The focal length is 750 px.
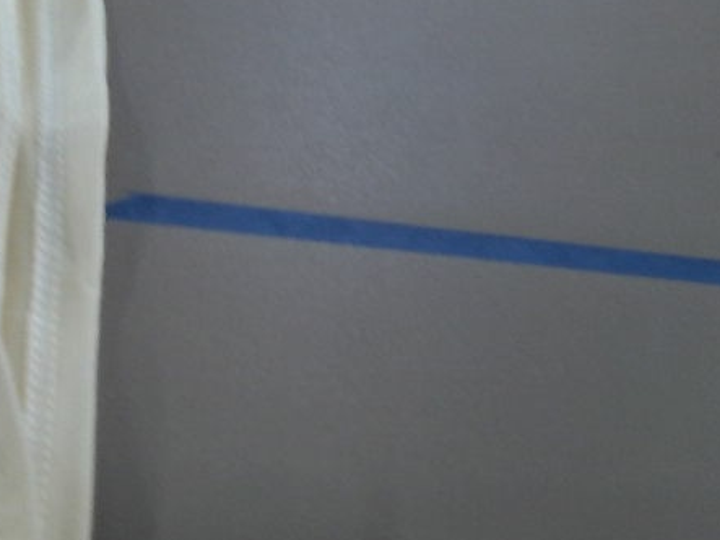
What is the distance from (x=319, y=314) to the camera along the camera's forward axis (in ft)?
0.766

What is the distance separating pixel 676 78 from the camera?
320mm

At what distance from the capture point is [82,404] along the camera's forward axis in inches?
7.89

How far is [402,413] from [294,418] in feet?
0.110

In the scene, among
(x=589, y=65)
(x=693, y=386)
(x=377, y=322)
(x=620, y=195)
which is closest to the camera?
(x=377, y=322)

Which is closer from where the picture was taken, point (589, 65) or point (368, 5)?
point (368, 5)

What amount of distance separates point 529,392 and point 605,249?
0.065 meters

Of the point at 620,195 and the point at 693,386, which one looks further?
the point at 620,195

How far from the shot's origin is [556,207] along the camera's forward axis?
0.907ft

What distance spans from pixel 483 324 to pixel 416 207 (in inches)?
1.80

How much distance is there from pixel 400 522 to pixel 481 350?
2.45 inches

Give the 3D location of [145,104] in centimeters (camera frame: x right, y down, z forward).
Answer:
(-7.0, -5.4, 24.5)

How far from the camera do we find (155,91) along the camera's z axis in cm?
24.8

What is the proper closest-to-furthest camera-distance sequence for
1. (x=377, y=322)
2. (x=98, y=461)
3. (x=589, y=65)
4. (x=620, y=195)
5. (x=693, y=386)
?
(x=98, y=461)
(x=377, y=322)
(x=693, y=386)
(x=620, y=195)
(x=589, y=65)

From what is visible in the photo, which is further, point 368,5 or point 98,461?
point 368,5

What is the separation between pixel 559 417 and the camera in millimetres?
243

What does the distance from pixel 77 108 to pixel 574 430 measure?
0.185m

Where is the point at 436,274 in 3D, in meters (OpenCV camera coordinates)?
(0.025, 0.001, 0.251)

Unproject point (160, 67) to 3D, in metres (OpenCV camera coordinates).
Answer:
(-0.067, -0.068, 0.252)

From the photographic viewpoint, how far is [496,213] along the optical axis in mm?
268

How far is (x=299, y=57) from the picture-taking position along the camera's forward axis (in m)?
0.270

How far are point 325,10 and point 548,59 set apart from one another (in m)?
0.090

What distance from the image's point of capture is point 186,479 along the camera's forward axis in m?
0.202
